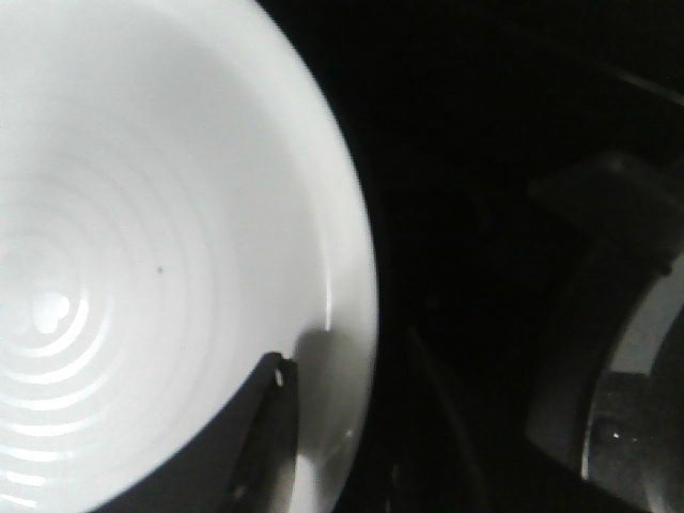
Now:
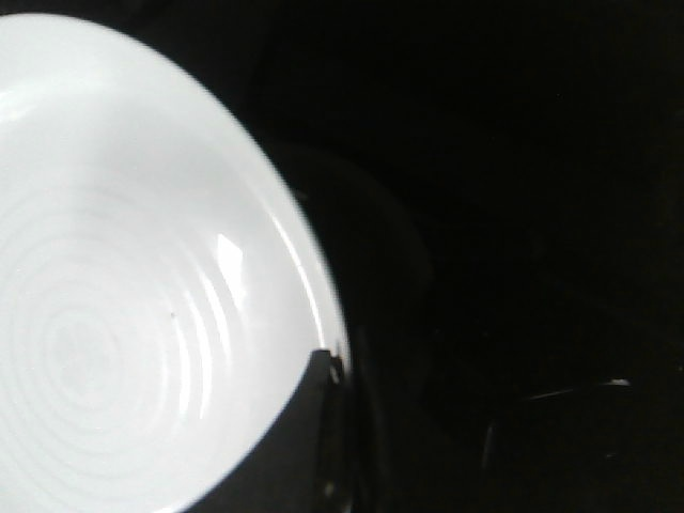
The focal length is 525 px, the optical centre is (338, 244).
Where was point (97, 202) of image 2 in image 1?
out of view
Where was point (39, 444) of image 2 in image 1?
out of view
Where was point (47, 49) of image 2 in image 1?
out of view
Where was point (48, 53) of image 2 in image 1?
out of view
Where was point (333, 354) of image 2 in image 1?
on the gripper
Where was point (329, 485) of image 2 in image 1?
on the gripper
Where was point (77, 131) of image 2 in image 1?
out of view
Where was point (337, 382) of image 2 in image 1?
on the gripper
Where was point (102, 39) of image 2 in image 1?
out of view
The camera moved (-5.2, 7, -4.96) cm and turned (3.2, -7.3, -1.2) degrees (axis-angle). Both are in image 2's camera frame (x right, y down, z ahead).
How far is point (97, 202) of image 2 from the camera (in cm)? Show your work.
Match in image 1: out of view, so can't triangulate
Depth ≈ 14.3 cm
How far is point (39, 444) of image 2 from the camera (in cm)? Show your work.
Match in image 1: out of view, so can't triangulate
Depth ≈ 15.1 cm
